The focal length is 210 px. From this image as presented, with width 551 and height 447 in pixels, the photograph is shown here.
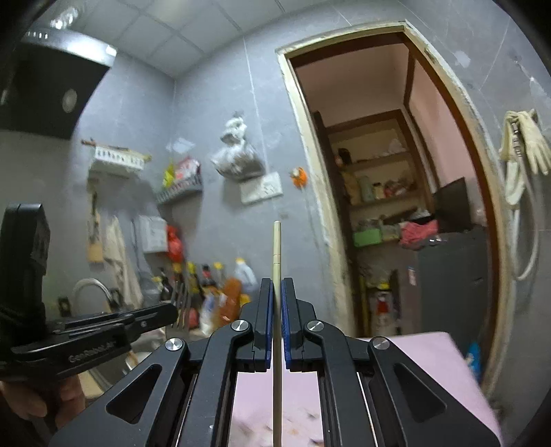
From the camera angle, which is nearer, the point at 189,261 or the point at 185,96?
the point at 189,261

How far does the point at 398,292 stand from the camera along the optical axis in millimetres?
1291

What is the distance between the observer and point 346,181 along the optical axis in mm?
1906

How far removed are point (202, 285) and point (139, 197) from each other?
517 millimetres

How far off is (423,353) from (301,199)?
615 mm

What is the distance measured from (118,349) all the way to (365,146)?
2.252 meters

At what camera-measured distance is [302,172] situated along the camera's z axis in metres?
0.730

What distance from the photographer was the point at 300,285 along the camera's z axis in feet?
2.440

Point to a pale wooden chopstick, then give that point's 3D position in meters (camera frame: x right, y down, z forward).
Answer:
(276, 248), at (0.002, 0.012, 0.141)

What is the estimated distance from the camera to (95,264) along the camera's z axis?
1.972ft

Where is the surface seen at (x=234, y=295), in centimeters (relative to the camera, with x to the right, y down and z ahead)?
(-13.8, 23.5, 72.1)

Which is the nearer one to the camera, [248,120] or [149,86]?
[248,120]

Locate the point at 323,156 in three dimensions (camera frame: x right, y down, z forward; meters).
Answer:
(0.200, -0.292, 0.796)

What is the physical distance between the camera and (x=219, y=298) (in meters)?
0.746

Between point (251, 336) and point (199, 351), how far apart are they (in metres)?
0.023

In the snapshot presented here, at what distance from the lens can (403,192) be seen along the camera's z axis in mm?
1666

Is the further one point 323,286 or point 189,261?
point 189,261

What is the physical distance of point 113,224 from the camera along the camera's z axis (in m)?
0.696
